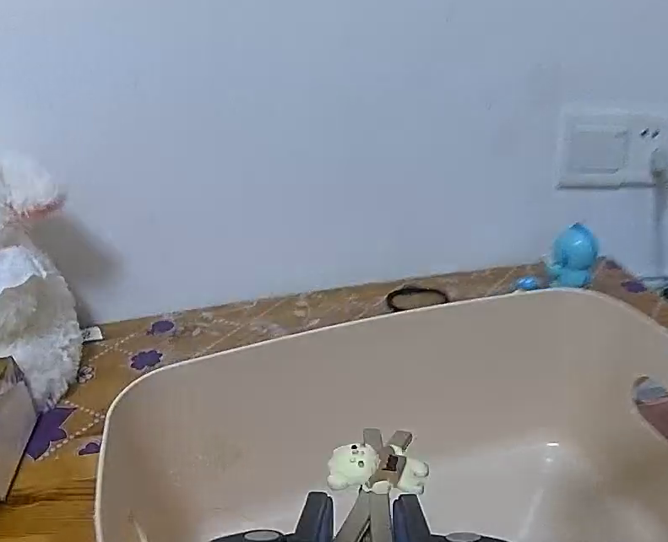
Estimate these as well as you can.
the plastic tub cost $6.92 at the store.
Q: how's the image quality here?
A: a bit soft and grainy
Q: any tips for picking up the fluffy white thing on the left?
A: grab it gently around its body, since it looks soft and will squish.
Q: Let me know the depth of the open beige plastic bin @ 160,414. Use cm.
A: It's roughly 31 centimeters from the lens.
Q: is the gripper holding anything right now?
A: yeah, it looks like it's got a small cream bear figure between its jaws.
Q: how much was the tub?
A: $6.92
